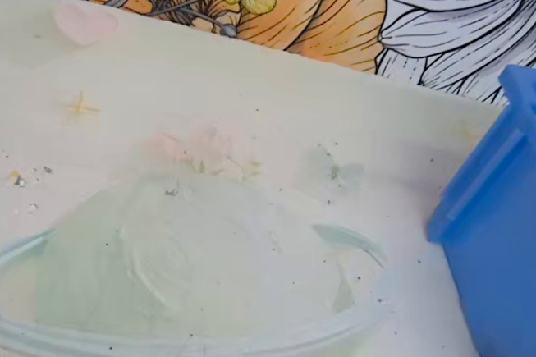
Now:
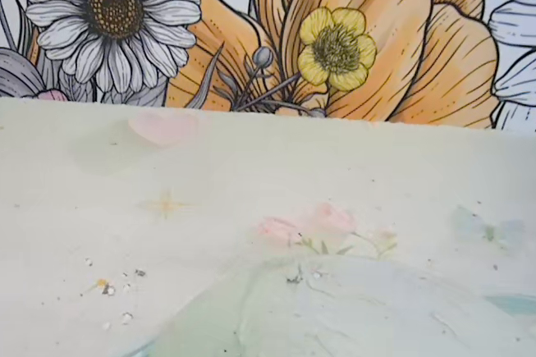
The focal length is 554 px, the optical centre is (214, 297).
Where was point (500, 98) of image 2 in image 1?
[384, 45]
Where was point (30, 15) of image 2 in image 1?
out of view
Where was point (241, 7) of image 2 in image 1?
out of view
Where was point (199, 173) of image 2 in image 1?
[109, 79]
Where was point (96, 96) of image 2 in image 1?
out of view
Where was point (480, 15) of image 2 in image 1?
out of view
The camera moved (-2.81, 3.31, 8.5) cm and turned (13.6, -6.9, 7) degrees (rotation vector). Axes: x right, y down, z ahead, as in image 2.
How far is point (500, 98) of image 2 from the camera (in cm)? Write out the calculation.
In image 1: (384, 45)
Lens distortion: small, but non-square pixels can throw off triangulation
Depth: about 43.4 cm
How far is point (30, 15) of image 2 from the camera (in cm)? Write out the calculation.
In image 1: out of view, so can't triangulate
Depth: about 41.5 cm
